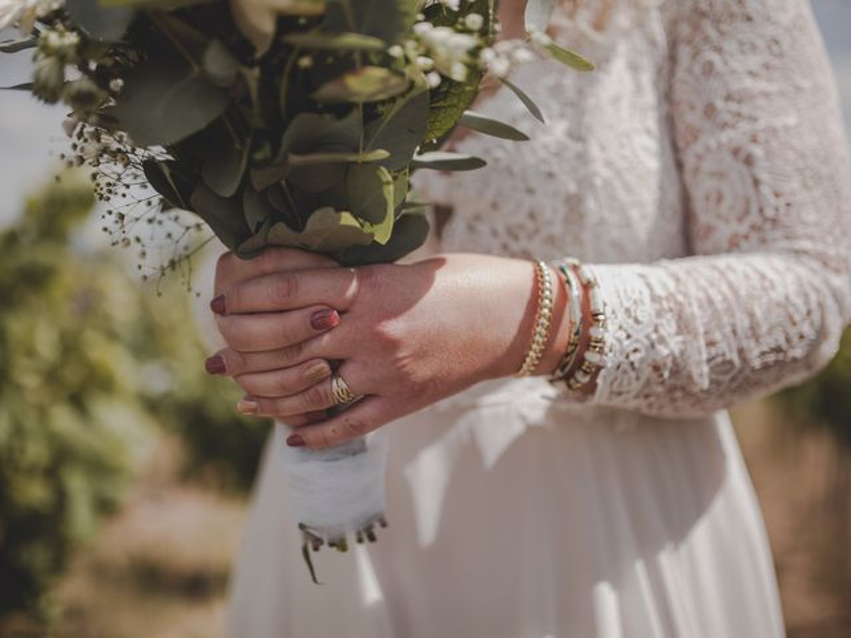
- Estimate depth: the beaded bracelet located at x=593, y=330. Give it in metres.
- 0.639 m.
- Tell me how far into the scene the white ribbon wrap located at x=337, y=485 sits, measured from the camera. Give it in metres.
- 0.631 m or so.
- How far is the thin gold chain bracelet located at x=540, y=319 from where the picture was taken (metres)?
- 0.631 m or so.
- quick check: the surface at x=588, y=173 or the surface at x=311, y=344 closer to cam?
- Going with the surface at x=311, y=344.
- Give me the difference in range between the surface at x=757, y=28 and the eucalyptus leaf located at x=168, y=103, the first being farther. Give it in metres.
- 0.139 m, approximately.
- What distance separates the surface at x=717, y=297 from the camera (metres)?
- About 0.651 m.
